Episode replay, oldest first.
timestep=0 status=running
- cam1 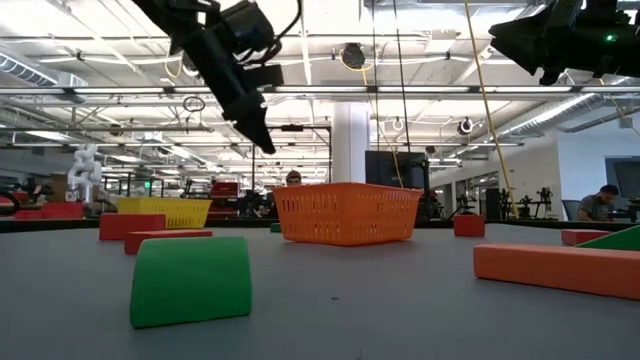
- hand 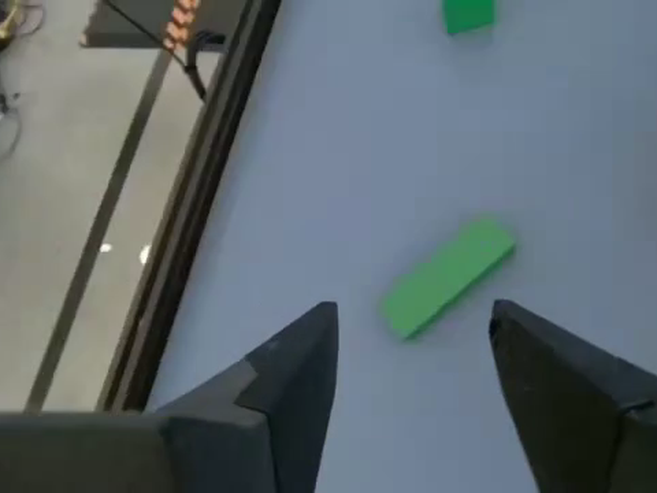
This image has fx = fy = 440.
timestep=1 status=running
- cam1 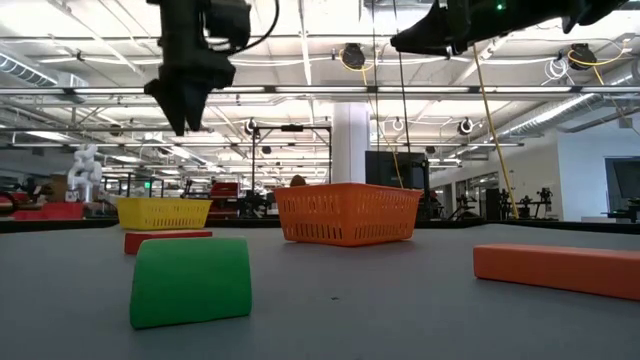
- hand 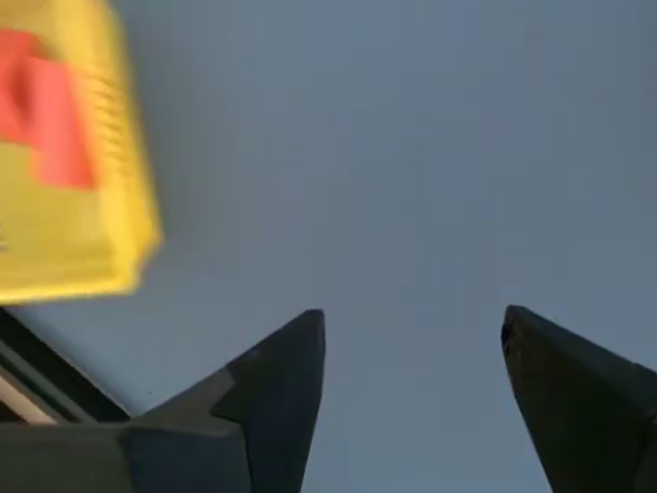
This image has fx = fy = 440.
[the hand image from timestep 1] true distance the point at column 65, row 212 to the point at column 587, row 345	28.5 centimetres
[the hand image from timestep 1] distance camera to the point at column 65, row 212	27.5 centimetres
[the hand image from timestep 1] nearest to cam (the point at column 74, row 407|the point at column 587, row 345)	the point at column 587, row 345
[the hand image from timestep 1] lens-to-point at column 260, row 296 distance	27.7 centimetres
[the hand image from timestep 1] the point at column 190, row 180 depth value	26.6 centimetres
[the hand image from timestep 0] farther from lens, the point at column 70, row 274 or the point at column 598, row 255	the point at column 70, row 274
